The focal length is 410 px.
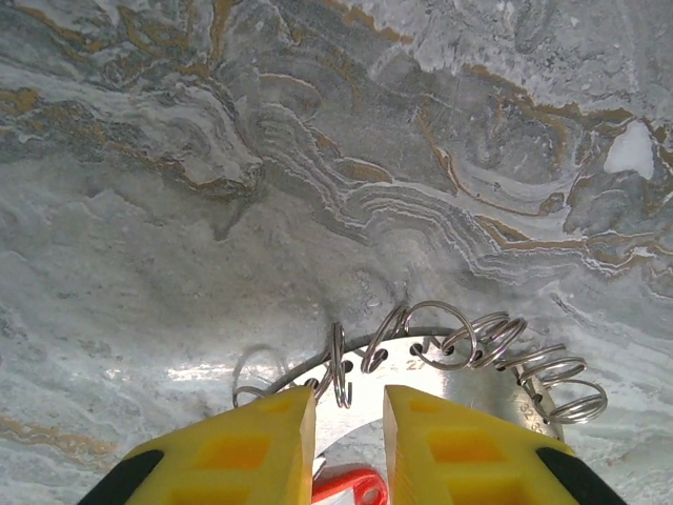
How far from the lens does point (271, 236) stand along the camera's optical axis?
0.112 metres

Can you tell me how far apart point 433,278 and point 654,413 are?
127 millimetres

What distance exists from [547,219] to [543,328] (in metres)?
0.039

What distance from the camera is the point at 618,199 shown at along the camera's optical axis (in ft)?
0.458

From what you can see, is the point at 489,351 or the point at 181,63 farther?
the point at 489,351

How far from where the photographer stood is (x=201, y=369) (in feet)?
0.380

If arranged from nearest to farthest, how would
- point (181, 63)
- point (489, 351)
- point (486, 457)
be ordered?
point (486, 457)
point (181, 63)
point (489, 351)

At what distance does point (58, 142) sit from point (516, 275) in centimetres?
13.4

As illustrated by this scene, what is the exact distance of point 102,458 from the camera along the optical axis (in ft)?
0.375

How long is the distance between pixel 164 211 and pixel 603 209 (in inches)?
5.43

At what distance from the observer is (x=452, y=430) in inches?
2.77

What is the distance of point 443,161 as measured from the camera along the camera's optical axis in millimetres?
120

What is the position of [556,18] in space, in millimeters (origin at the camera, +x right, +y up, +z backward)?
(62, 68, -118)

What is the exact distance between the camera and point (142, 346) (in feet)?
0.361

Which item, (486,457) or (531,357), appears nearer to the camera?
(486,457)

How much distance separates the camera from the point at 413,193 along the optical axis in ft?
0.392

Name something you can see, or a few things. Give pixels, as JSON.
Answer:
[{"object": "small split ring", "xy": [339, 365]}]

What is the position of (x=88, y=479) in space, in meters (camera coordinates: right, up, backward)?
(-0.071, -0.064, -0.115)
